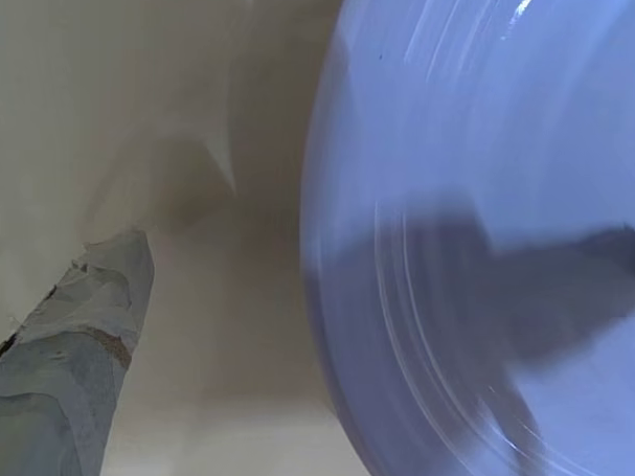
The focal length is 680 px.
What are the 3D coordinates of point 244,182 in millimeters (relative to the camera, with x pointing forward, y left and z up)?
(121, 13, 10)

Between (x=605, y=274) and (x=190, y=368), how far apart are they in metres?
0.086

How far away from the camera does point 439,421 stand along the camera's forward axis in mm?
130

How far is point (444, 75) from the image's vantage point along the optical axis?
11.1cm

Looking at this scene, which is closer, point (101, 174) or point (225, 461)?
point (101, 174)

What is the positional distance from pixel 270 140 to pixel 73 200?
1.51 inches

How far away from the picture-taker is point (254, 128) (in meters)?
0.116

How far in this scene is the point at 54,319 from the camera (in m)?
0.101

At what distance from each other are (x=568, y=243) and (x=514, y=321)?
0.060 feet

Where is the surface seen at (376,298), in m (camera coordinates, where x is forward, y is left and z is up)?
(0.121, -0.011, -0.011)

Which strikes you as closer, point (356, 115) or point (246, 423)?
point (356, 115)

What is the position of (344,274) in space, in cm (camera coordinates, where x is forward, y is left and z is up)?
(11.7, -0.5, -0.6)

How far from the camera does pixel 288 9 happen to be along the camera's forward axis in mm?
107

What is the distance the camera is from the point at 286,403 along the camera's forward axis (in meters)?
0.145

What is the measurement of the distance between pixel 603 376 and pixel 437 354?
3.9 cm

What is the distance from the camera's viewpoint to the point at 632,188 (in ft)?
0.397

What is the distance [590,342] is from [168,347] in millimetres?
86

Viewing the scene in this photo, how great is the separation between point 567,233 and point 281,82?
2.33 inches

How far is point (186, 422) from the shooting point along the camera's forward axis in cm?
14.9

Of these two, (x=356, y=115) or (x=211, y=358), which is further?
(x=211, y=358)

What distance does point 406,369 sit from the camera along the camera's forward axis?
4.93 inches
